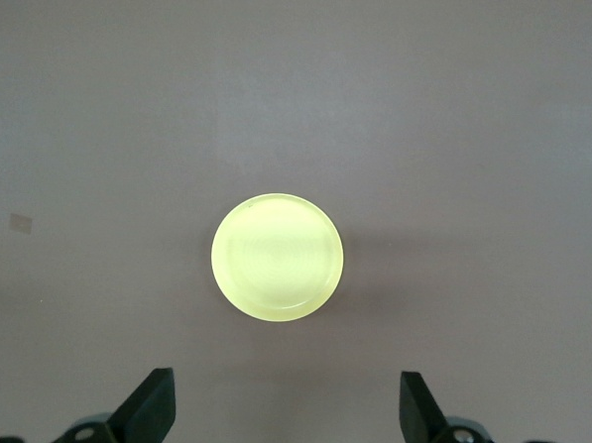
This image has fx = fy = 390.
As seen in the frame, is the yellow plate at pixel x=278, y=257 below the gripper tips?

No.

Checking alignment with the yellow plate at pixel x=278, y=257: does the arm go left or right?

Left.

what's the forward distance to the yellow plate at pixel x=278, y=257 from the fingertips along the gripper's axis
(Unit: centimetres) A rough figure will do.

40 centimetres.

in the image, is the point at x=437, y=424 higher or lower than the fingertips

Lower.

